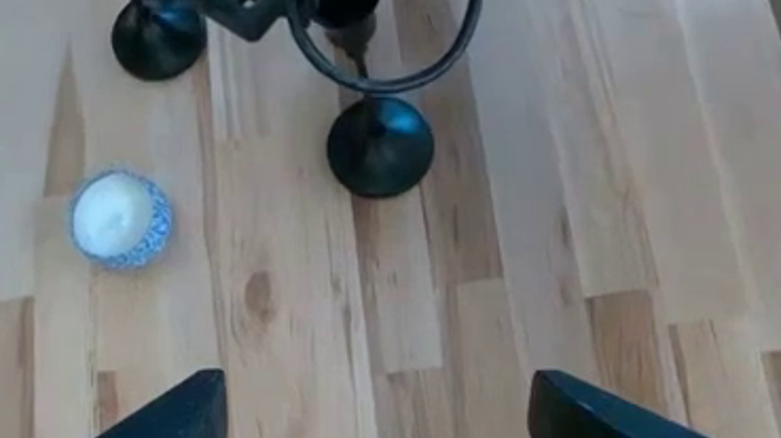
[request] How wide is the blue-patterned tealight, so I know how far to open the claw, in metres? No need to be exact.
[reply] About 0.06 metres
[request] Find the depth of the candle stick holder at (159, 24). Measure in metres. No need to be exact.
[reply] About 0.47 metres
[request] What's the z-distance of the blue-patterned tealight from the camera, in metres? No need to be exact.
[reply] About 0.44 metres
